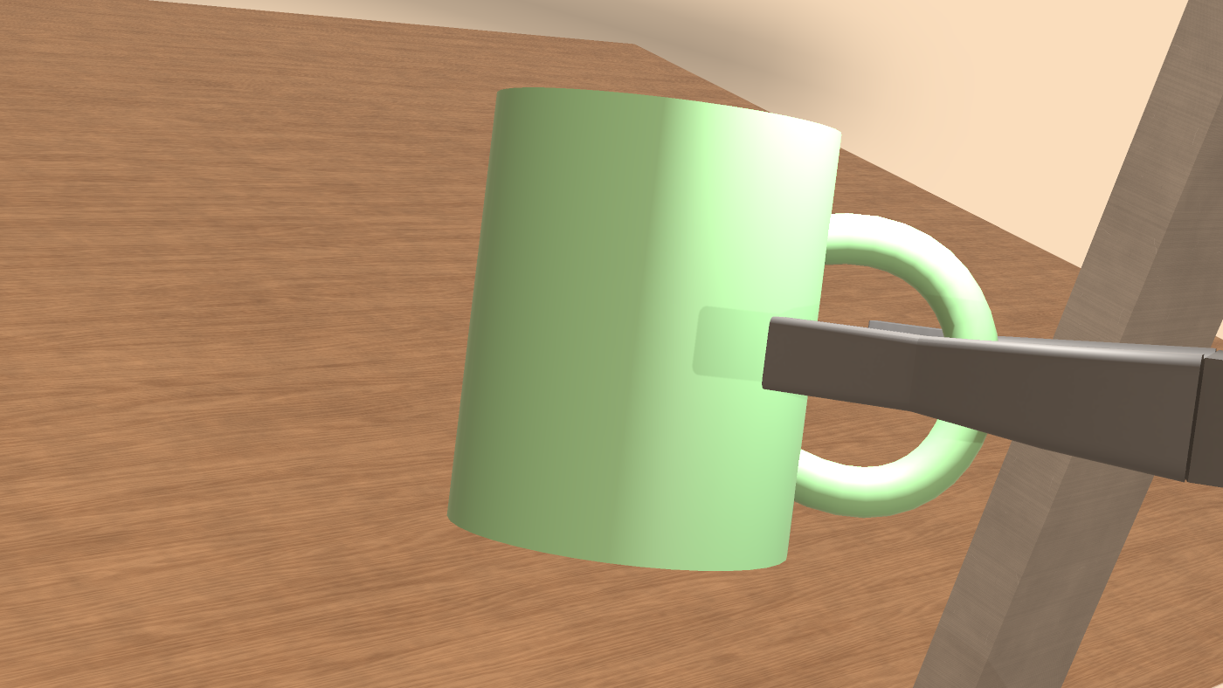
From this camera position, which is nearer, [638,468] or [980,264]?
[638,468]

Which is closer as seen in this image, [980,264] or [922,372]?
[922,372]

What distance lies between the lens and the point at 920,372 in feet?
0.867

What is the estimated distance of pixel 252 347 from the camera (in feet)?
9.044

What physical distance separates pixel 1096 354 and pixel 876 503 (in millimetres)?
91

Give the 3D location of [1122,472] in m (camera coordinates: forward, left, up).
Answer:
(1.283, -0.392, -0.099)

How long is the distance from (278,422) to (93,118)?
137.7 cm

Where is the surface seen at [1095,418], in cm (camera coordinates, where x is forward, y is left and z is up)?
(23.9, -6.9, -1.1)

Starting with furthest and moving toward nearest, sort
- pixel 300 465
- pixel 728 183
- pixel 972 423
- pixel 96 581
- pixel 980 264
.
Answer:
pixel 980 264 > pixel 300 465 > pixel 96 581 > pixel 728 183 > pixel 972 423

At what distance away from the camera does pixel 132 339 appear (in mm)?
2661

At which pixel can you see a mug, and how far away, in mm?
[669,333], 296 mm

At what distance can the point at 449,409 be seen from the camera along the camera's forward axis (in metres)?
2.741

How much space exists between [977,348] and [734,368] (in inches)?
2.27

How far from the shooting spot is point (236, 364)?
2.680 meters

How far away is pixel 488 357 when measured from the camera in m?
0.312

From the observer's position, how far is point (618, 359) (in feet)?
0.974

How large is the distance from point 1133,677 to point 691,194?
2.425 m

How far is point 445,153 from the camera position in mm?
4091
